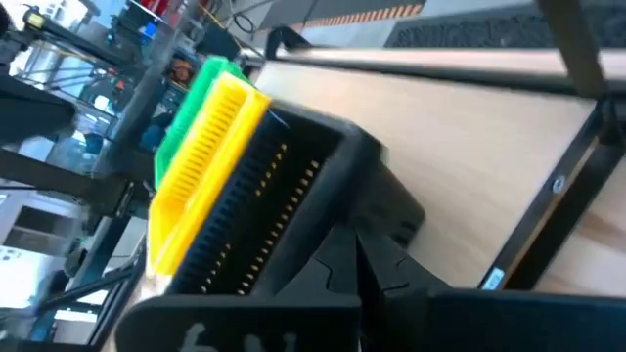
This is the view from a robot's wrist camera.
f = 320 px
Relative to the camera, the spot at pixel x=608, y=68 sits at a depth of 5.9 inches.
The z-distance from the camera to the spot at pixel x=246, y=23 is 149.2 inches.
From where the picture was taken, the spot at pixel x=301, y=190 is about 9.0 inches away.
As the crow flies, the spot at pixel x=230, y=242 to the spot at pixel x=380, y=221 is 4.8 inches.
